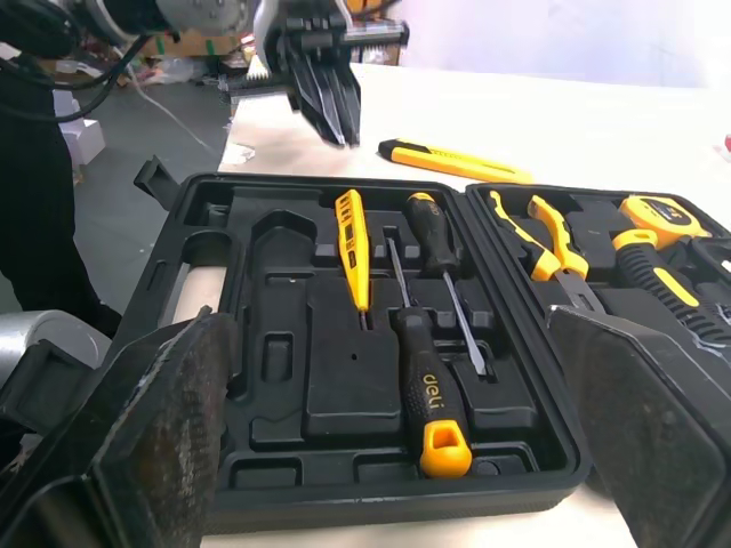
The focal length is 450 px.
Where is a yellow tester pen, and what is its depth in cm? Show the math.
Pixel: (400, 151)
Edge pixels: (379, 147), (532, 179)
Apparent size = √((532 − 379)² + (179 − 147)²) = 156 px
True size ≈ 14.5 cm
Depth = focal length × true size / apparent size = 450 × 14.5 / 156 = 41.8 cm
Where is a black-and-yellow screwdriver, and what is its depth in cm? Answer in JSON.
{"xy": [430, 391], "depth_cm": 18.6}
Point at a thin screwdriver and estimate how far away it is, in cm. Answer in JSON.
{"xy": [427, 222], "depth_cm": 29.1}
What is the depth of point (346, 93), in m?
0.291
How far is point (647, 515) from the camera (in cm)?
6.7
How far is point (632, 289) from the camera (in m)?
0.253
